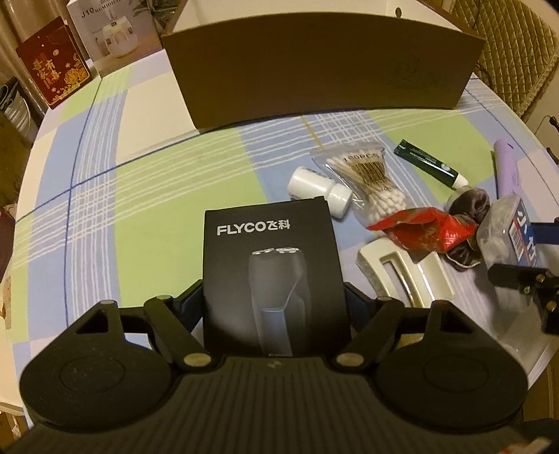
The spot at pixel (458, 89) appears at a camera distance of 0.233 meters.
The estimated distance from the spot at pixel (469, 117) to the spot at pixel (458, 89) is 0.050 meters.
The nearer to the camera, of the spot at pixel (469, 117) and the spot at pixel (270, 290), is the spot at pixel (270, 290).
